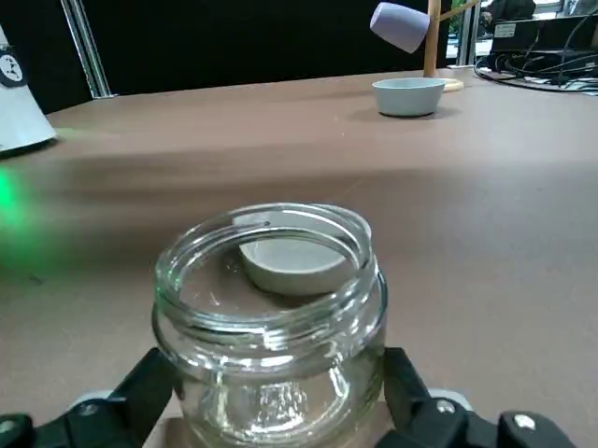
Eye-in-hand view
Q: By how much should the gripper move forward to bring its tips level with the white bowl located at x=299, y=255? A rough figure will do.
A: 0.04 metres
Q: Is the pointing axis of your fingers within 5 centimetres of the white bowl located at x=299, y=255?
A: yes
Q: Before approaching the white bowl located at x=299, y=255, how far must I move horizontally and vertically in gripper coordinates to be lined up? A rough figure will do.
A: right 0.01 metres, up 0.03 metres
